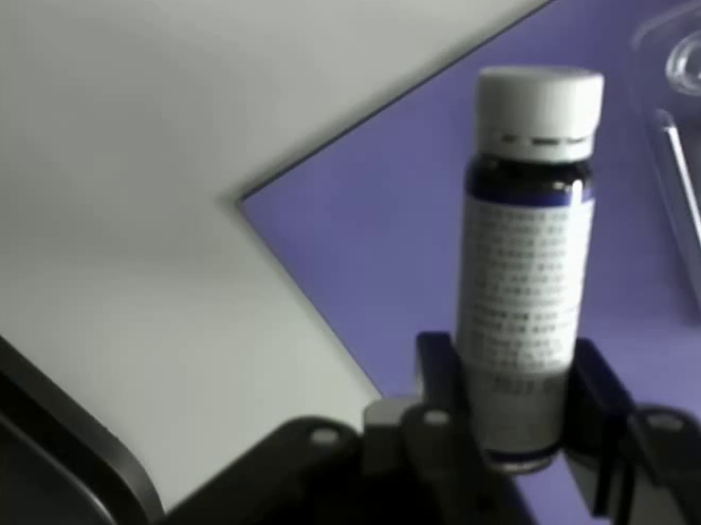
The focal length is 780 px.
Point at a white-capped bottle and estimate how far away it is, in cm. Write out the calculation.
Position in the image: (529, 264)
Edges: (460, 264), (584, 274)
Span in pixels = sqrt((584 - 460)^2 + (274 - 264)^2) = 124 px
Real span ≈ 2.5 cm
Distance = focal length * real span / span in pixels = 780 * 2.5 / 124 = 15.7 cm
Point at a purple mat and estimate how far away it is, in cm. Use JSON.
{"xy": [374, 232], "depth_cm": 25.4}
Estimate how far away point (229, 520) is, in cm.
10.0
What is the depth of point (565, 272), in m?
0.151
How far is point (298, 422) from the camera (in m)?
0.122
